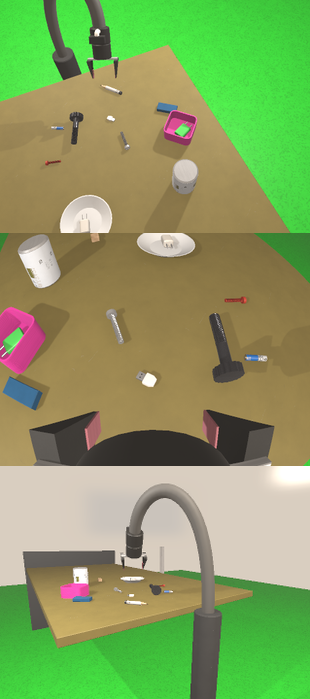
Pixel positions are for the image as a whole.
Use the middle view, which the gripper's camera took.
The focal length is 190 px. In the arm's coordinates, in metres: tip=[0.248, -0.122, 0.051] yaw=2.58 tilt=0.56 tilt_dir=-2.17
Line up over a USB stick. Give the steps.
USB stick: at (147, 379)
Where the gripper would land: (149, 434)
Error right in the picture ≈ -0.003 m
Error up in the picture ≈ 0.081 m
Picture right, in the arm's axes = (cos(yaw), sin(yaw)) = (cos(2.58), sin(2.58)) = (-0.846, 0.533)
Picture up, in the arm's axes = (-sin(yaw), cos(yaw)) = (-0.533, -0.846)
Move = error right × picture right + error up × picture up = -0.003 × (-0.846, 0.533) + 0.081 × (-0.533, -0.846) = (-0.041, -0.070) m
Target = tip + move = (0.248, -0.122) + (-0.041, -0.070) = (0.207, -0.192) m
Length of the move = √((-0.041)² + (-0.070)²) = 0.081 m
Already lined up (within 0.02 m)? 0.081 ≥ 0.02, so no
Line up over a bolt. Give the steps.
Bolt: at (225, 369)
Where the gripper would land: (149, 434)
Error right in the picture ≈ 0.105 m
Error up in the picture ≈ 0.079 m
Picture right, in the arm's axes = (cos(yaw), sin(yaw)) = (cos(2.58), sin(2.58)) = (-0.846, 0.533)
Picture up, in the arm's axes = (-sin(yaw), cos(yaw)) = (-0.533, -0.846)
Move = error right × picture right + error up × picture up = 0.105 × (-0.846, 0.533) + 0.079 × (-0.533, -0.846) = (-0.131, -0.011) m
Target = tip + move = (0.248, -0.122) + (-0.131, -0.011) = (0.117, -0.133) m
Length of the move = √((-0.131)² + (-0.011)²) = 0.131 m
Already lined up (within 0.02 m)? 0.131 ≥ 0.02, so no
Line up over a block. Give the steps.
Block: at (22, 393)
Where the gripper would land: (149, 434)
Error right in the picture ≈ -0.201 m
Error up in the picture ≈ 0.047 m
Picture right, in the arm's axes = (cos(yaw), sin(yaw)) = (cos(2.58), sin(2.58)) = (-0.846, 0.533)
Picture up, in the arm's axes = (-sin(yaw), cos(yaw)) = (-0.533, -0.846)
Move = error right × picture right + error up × picture up = -0.201 × (-0.846, 0.533) + 0.047 × (-0.533, -0.846) = (0.145, -0.147) m
Target = tip + move = (0.248, -0.122) + (0.145, -0.147) = (0.393, -0.269) m
Length of the move = √(0.145² + (-0.147)²) = 0.206 m
Already lined up (within 0.02 m)? 0.206 ≥ 0.02, so no
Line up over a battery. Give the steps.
Battery: at (255, 357)
Where the gripper would land: (149, 434)
Error right in the picture ≈ 0.184 m
Error up in the picture ≈ 0.111 m
Picture right, in the arm's axes = (cos(yaw), sin(yaw)) = (cos(2.58), sin(2.58)) = (-0.846, 0.533)
Picture up, in the arm's axes = (-sin(yaw), cos(yaw)) = (-0.533, -0.846)
Move = error right × picture right + error up × picture up = 0.184 × (-0.846, 0.533) + 0.111 × (-0.533, -0.846) = (-0.215, 0.004) m
Target = tip + move = (0.248, -0.122) + (-0.215, 0.004) = (0.033, -0.118) m
Length of the move = √((-0.215)² + 0.004²) = 0.215 m
Already lined up (within 0.02 m)? 0.215 ≥ 0.02, so no
